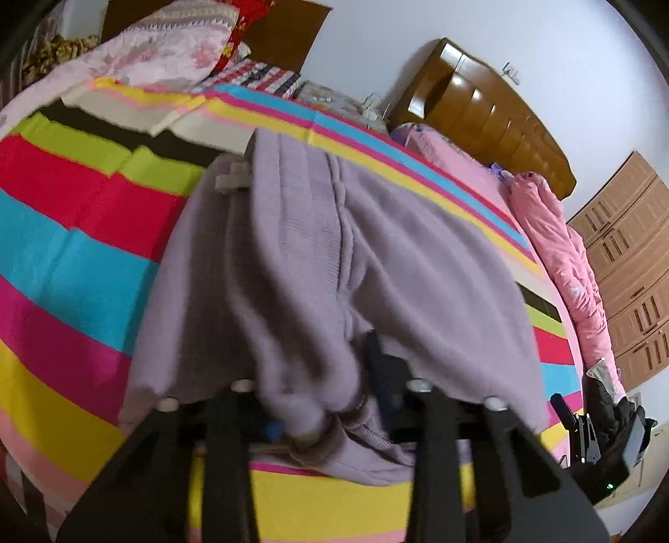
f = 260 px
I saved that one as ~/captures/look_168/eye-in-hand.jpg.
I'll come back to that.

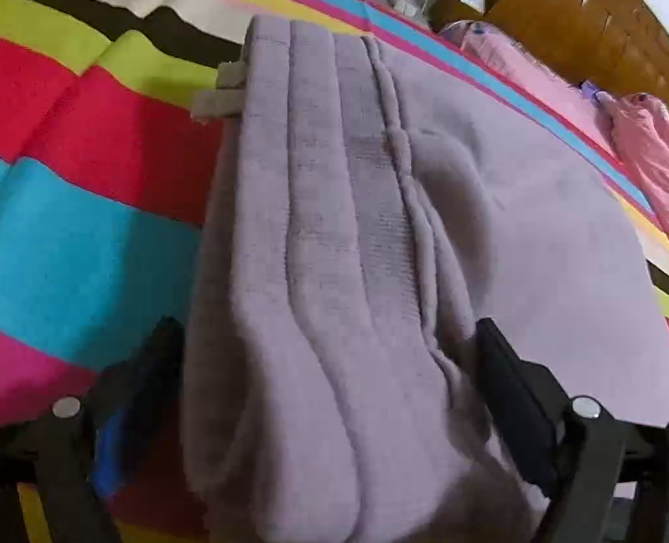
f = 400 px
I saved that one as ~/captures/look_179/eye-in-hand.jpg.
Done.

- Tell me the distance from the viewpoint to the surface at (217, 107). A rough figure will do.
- Somewhere near 132 millimeters.
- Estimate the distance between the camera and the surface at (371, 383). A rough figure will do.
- That's 87 millimeters.
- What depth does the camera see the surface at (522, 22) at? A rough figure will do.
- 1195 millimeters, roughly.
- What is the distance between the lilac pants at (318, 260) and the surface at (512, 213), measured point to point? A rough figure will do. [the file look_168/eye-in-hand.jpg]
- Approximately 1359 millimeters.
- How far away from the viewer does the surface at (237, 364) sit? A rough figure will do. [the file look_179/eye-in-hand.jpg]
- 87 millimeters.
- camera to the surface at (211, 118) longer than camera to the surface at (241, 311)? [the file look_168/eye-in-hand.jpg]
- Yes
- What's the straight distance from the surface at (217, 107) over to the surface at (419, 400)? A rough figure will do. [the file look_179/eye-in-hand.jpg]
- Just about 117 millimeters.
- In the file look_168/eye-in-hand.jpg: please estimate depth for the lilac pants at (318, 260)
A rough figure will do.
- About 125 millimeters.
